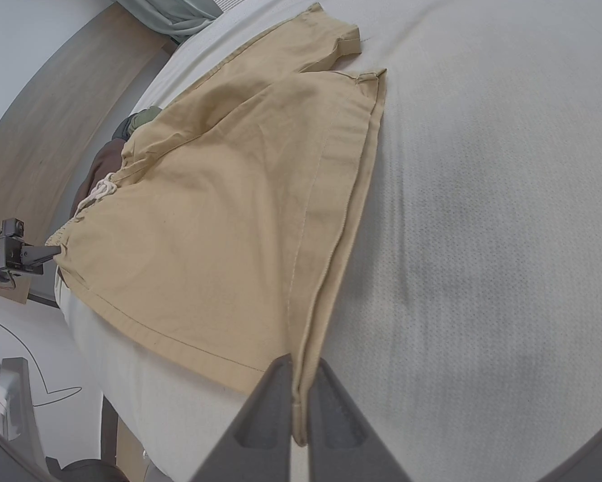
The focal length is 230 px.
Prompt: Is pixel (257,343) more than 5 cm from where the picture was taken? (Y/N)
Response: Y.

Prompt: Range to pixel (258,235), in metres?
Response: Close to 0.161 m.

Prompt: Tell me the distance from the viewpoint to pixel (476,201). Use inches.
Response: I'd say 4.1 in.

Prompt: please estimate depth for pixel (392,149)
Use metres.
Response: Its depth is about 0.138 m.

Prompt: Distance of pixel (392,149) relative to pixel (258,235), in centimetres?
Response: Straight line: 10.6 cm.

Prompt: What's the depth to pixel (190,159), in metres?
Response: Approximately 0.242 m.

